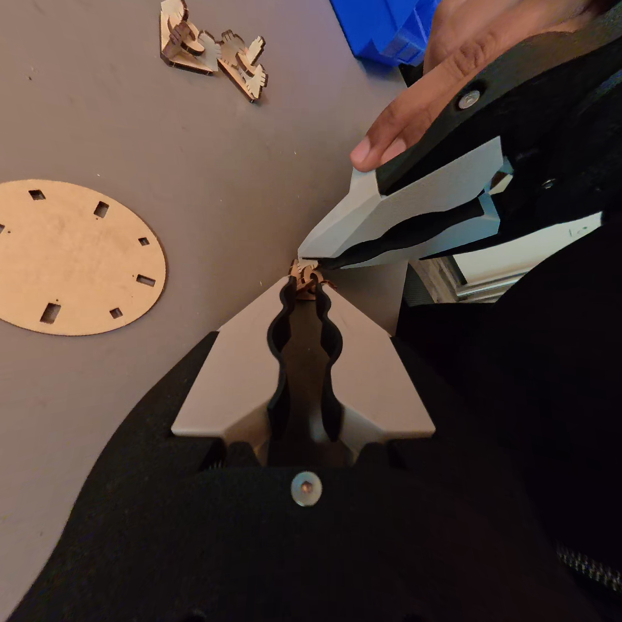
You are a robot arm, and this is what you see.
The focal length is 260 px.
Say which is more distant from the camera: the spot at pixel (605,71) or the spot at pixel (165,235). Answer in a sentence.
The spot at pixel (165,235) is deeper.
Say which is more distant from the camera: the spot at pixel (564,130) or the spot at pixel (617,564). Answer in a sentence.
The spot at pixel (617,564) is deeper.
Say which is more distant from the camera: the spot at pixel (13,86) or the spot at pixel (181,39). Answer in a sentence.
The spot at pixel (181,39) is deeper.
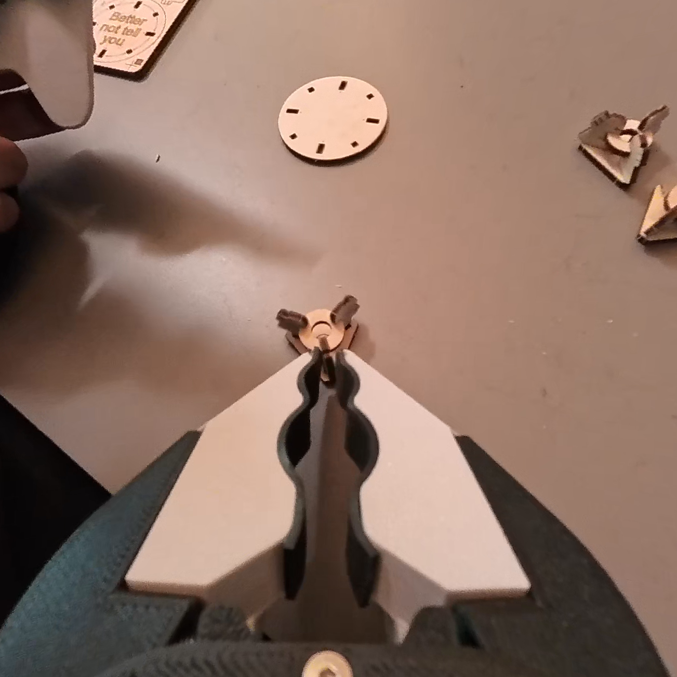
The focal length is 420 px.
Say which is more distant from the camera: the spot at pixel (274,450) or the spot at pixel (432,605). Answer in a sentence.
The spot at pixel (274,450) is deeper.
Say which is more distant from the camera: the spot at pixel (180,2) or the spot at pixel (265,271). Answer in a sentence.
The spot at pixel (180,2) is deeper.
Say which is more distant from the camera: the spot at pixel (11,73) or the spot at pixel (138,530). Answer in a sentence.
The spot at pixel (11,73) is deeper.
